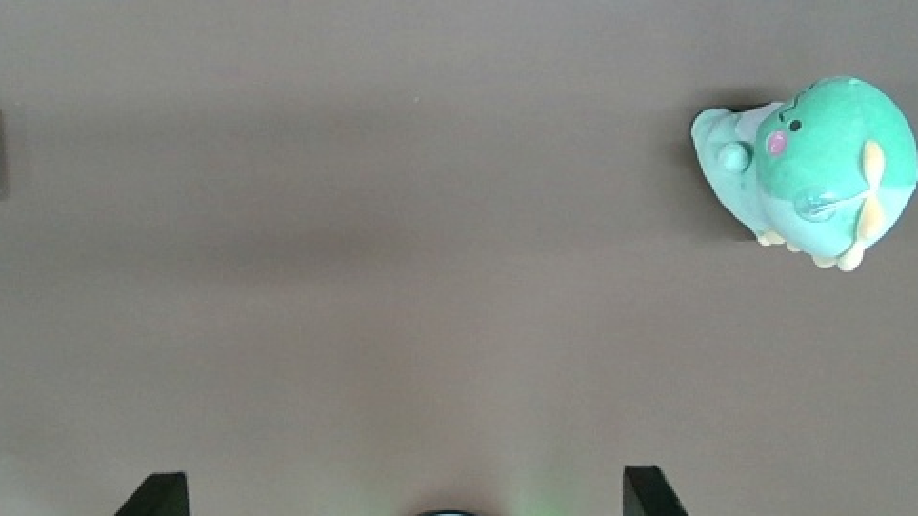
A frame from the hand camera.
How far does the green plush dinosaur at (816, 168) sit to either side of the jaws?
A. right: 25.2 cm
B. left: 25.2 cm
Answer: A
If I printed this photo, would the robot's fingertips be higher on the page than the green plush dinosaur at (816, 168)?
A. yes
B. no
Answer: B
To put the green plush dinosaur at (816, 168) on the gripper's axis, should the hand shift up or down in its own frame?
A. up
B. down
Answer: A
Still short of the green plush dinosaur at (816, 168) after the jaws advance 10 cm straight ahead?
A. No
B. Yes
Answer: B
